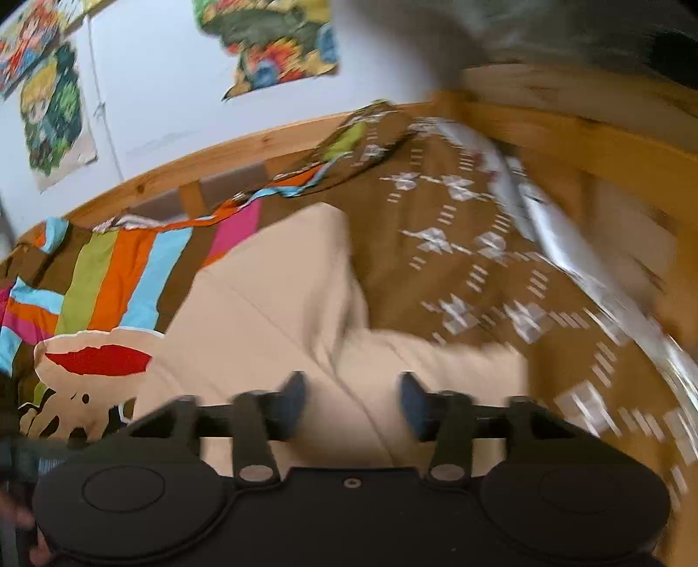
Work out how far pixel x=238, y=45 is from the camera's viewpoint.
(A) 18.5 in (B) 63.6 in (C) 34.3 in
(A)
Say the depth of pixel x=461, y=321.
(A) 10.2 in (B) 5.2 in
(A)
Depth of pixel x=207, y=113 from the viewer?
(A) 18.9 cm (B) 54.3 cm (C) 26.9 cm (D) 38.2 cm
(B)
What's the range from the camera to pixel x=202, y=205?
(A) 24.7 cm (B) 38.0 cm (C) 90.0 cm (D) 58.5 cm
(D)
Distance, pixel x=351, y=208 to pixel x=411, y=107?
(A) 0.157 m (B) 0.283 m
(B)
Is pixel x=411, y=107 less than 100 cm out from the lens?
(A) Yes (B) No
(A)
